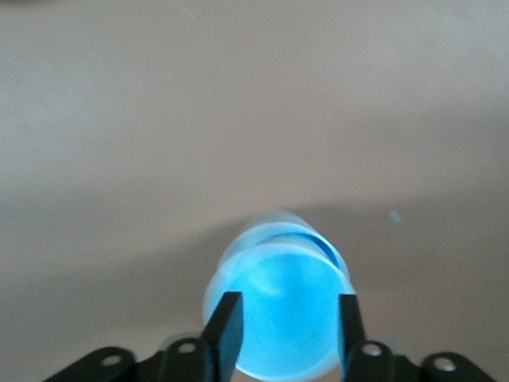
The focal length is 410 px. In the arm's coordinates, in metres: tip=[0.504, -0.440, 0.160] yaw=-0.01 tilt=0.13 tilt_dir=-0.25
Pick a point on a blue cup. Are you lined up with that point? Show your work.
Blue cup: at (279, 299)
Where the gripper would land: (278, 257)
Offset right in the picture ~ -0.001 m
Offset up in the picture ~ -0.024 m
Picture right, in the arm's axes = (cos(yaw), sin(yaw)) = (cos(-0.01), sin(-0.01)) = (1.000, -0.010)
Picture up, in the arm's axes = (-sin(yaw), cos(yaw)) = (0.010, 1.000)
Move = offset right * picture right + offset up * picture up = -0.001 * (1.000, -0.010) + (-0.024) * (0.010, 1.000) = (-0.001, -0.024) m
Goal = tip + move = (0.504, -0.440) + (-0.001, -0.024) = (0.503, -0.464) m
Length of the move = sqrt((-0.001)**2 + (-0.024)**2) = 0.024 m
Lined up (within 0.02 m)? 0.024 >= 0.02, so no
